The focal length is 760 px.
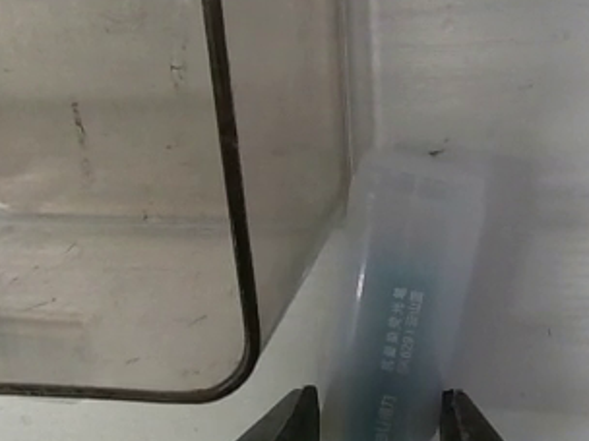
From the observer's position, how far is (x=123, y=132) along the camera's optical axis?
14.7 cm

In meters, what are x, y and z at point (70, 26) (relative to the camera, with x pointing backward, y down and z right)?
(-0.143, -0.033, -0.038)

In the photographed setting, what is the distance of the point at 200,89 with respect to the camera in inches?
5.53

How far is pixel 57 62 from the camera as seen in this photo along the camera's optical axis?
0.477ft

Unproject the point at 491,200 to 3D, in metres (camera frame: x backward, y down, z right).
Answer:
(-0.133, -0.004, 0.035)

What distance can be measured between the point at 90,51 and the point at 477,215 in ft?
0.24

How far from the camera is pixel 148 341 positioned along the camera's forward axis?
0.16 m

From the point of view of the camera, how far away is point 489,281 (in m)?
0.14

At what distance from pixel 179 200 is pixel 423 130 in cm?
4.8

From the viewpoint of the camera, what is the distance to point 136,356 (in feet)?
0.54

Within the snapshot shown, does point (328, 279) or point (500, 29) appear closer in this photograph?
point (500, 29)

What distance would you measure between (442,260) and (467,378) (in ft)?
0.09

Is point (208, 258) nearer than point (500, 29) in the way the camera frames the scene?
No

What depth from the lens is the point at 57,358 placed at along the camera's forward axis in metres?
0.17

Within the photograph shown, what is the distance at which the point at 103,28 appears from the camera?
141 mm

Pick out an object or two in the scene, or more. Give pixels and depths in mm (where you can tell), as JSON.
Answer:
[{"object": "pale blue highlighter", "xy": [407, 291], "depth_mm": 137}, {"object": "clear tray", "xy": [233, 138]}]

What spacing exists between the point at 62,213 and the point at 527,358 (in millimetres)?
94

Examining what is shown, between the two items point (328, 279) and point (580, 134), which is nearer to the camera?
point (580, 134)
